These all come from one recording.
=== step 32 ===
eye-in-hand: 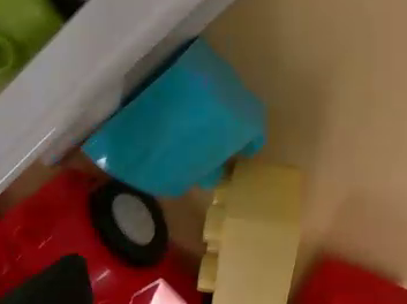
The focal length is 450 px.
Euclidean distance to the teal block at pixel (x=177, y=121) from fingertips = 4 cm
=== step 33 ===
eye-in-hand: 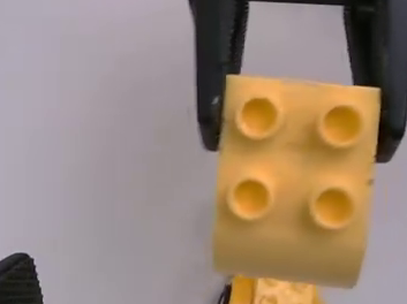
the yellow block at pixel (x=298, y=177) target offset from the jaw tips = right: 1 cm, up: 2 cm, forward: 0 cm
